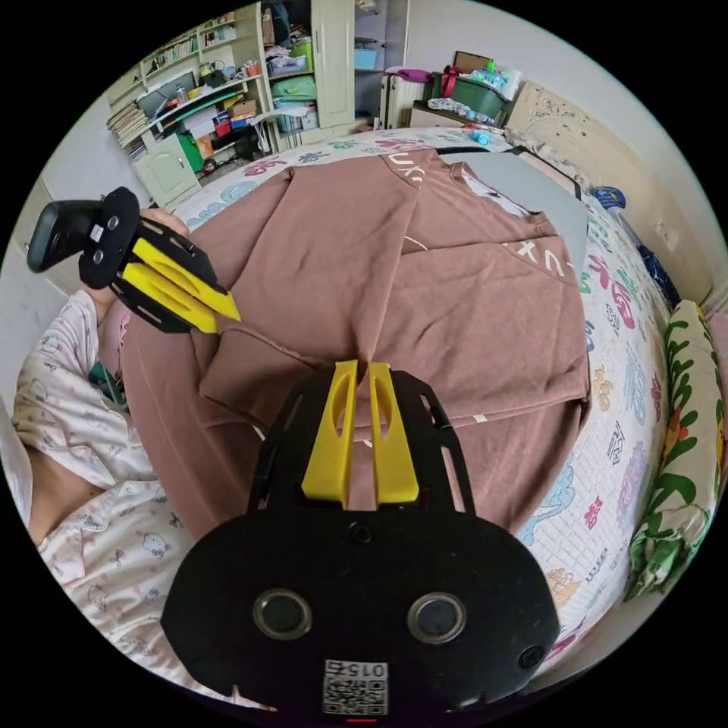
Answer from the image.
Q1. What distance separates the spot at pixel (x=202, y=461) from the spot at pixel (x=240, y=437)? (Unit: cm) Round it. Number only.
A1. 6

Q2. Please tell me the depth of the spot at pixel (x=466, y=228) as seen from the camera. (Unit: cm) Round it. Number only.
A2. 31

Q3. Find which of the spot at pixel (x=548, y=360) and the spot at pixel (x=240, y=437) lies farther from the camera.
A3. spot at pixel (x=548, y=360)

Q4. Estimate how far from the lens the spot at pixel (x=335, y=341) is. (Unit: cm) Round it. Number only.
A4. 24

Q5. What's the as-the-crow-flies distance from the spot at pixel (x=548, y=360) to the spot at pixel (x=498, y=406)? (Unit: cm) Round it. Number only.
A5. 13

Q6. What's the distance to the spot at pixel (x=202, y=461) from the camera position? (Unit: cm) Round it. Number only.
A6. 20

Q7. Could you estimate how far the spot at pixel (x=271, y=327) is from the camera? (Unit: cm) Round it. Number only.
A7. 24

